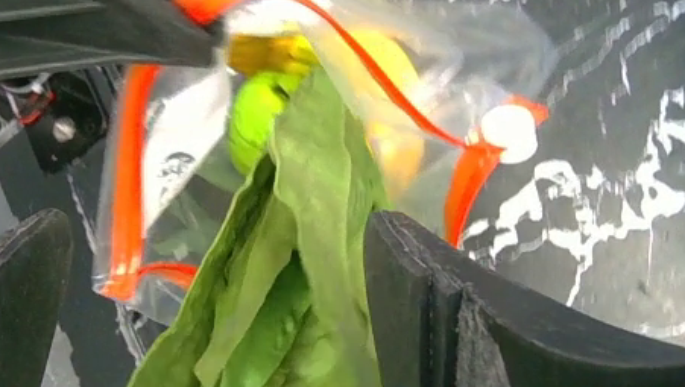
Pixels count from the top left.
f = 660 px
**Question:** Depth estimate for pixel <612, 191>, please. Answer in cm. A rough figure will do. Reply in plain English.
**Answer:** I'd say 38 cm.

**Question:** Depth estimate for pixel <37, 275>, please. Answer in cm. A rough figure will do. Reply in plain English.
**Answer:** I'd say 12 cm.

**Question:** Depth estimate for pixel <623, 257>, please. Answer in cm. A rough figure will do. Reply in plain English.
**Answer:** I'd say 38 cm.

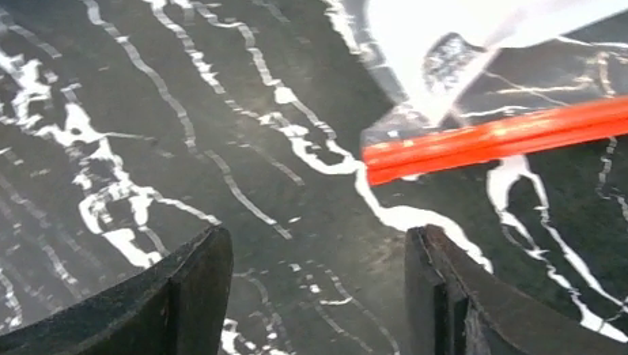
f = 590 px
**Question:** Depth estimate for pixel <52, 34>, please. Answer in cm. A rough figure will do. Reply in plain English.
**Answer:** I'd say 28 cm.

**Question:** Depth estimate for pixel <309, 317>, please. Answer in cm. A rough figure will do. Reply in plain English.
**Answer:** I'd say 29 cm.

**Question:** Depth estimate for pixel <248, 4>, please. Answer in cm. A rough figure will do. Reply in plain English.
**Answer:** I'd say 23 cm.

